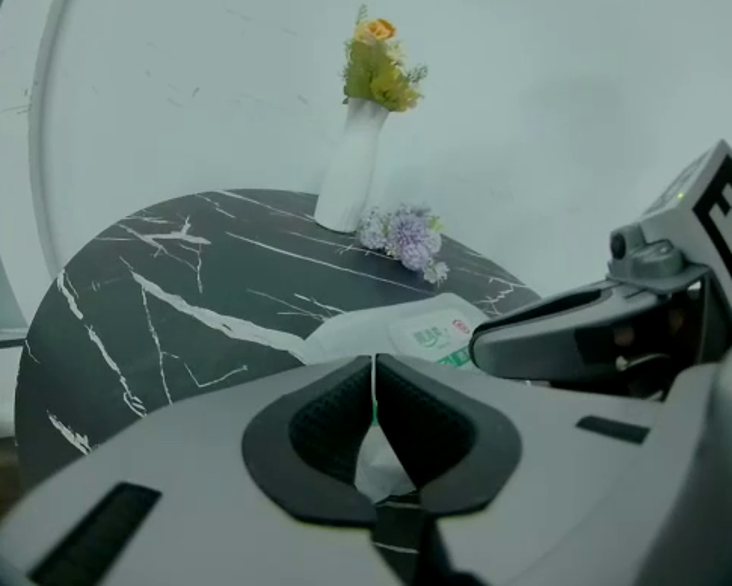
Q: distance between the surface at (264, 89) and the surface at (212, 86)?
A: 0.251 metres
B: 0.116 metres
C: 0.544 metres
Answer: B
If you stretched a string from the surface at (346, 326) straight to the surface at (311, 331), how long would it be?
A: 0.099 metres
B: 0.063 metres
Answer: B
Which has more distance from the camera: the surface at (212, 86) or the surface at (290, 325)?
A: the surface at (212, 86)
B: the surface at (290, 325)
Answer: A
